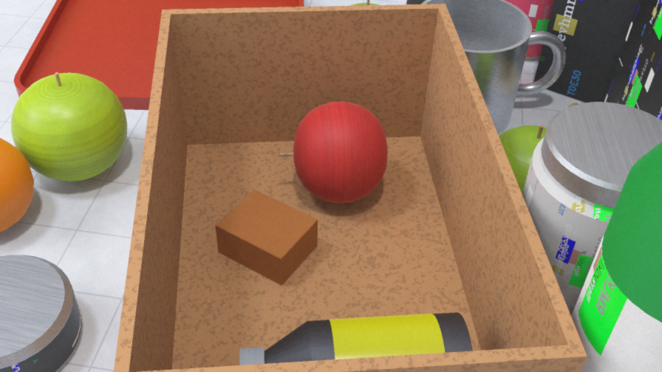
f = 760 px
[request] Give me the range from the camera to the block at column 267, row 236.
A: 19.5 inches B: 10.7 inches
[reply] A
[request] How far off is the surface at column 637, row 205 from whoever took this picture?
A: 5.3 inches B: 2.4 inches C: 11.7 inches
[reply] C
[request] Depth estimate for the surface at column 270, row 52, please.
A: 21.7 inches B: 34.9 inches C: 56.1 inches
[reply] A
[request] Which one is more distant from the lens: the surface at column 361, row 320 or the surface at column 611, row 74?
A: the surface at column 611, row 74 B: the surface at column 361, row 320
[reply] A
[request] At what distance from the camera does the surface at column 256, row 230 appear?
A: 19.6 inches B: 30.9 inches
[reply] A
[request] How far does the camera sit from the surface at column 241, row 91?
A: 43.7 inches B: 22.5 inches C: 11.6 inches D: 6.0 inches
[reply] B
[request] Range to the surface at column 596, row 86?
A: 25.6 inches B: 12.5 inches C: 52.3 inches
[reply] A
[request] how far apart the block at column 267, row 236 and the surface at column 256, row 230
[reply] 0.3 inches
